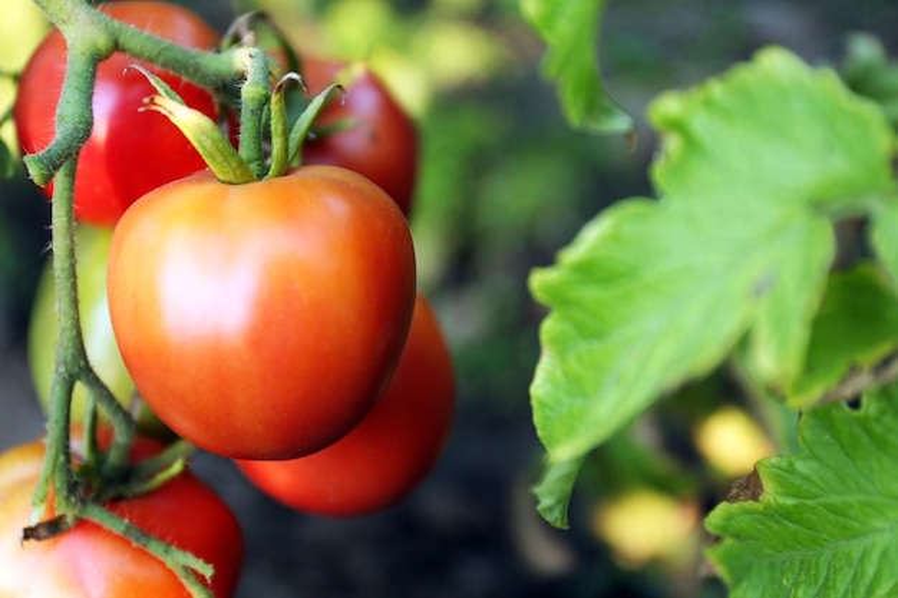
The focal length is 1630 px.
point (608, 240) distance from viewpoint (centimetres): 29.0
point (641, 276) distance from viewpoint (centimetres): 28.6
the tomato stem at (254, 111) distance from viewpoint (centimetres): 36.7
